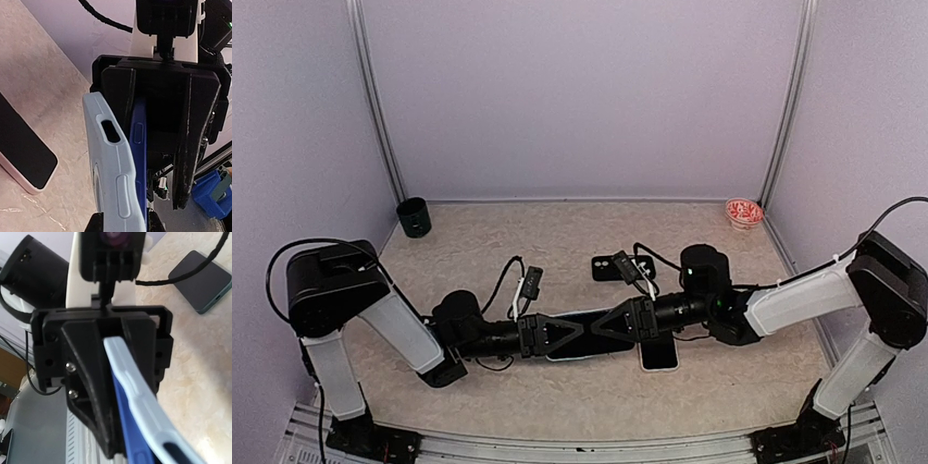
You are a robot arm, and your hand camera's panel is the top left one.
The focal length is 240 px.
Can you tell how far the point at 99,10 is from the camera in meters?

I'd say 0.631 m.

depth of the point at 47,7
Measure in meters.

Its depth is about 0.640 m.

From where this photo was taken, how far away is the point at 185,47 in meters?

I'd estimate 0.162 m.

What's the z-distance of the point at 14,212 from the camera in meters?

The depth is 0.212 m.

